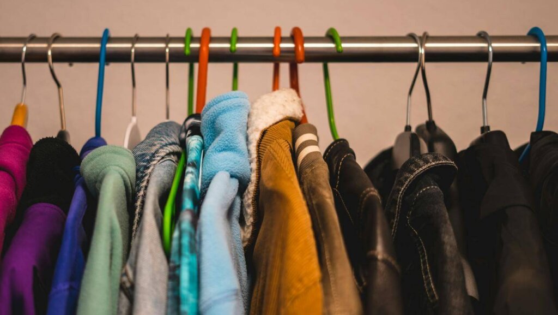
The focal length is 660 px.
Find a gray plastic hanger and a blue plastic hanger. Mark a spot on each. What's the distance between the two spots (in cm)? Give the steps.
Gray plastic hanger: at (431, 127), depth ≈ 68.3 cm
Blue plastic hanger: at (540, 84), depth ≈ 68.1 cm
Difference across the image ≈ 12.1 cm
Depth difference = 68.3 − 68.1 = 0.2 cm
Straight-line distance = √(difference across the image² + depth difference²) = √(12.1² + 0.2²) = 12.1 cm
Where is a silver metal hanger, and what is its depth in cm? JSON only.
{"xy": [486, 81], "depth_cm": 69.0}
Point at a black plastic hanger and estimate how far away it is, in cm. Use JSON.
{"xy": [408, 137], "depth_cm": 68.2}
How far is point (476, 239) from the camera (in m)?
0.593
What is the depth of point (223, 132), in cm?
58.4
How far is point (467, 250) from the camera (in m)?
0.601
